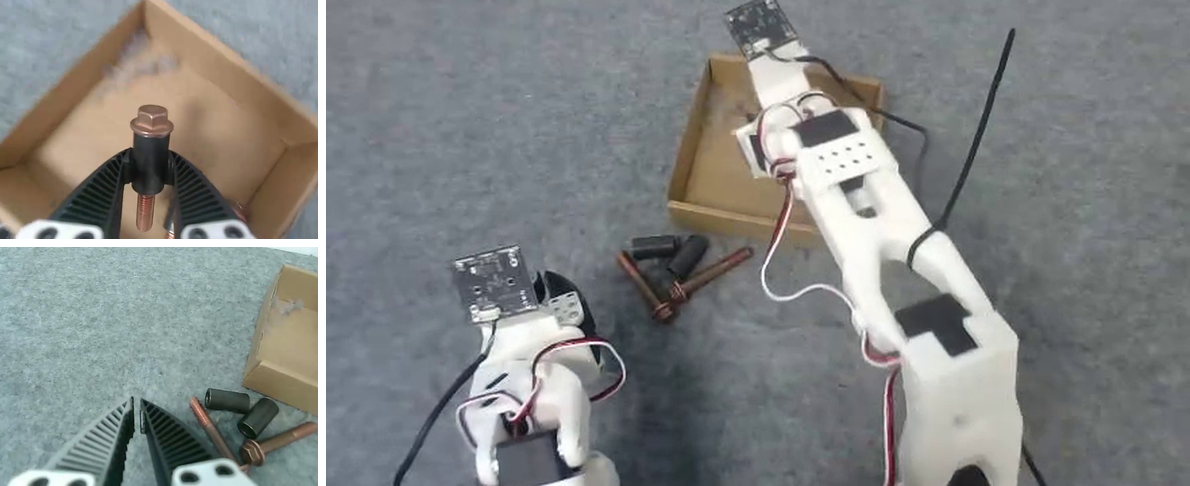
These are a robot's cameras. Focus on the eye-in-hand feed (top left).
How far away does the open brown cardboard box at 233,85 sit from the point where this was shot (meters)? -> Looks like 0.187 meters.
How far does the camera sit from the spot at pixel 51,170 (meters)? -> Roughly 0.183 meters from the viewpoint.
I want to know how far the copper hex-head bolt at 151,122 is from the camera. Report lengths in meters. -> Around 0.112 meters.
